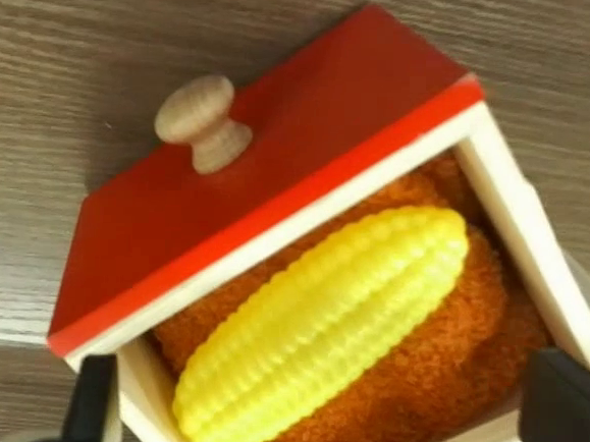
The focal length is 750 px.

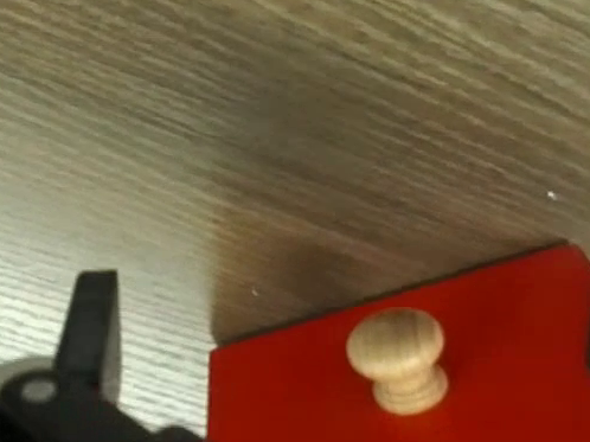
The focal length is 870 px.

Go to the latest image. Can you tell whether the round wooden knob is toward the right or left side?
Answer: Right
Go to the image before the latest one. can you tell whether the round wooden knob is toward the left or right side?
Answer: Left
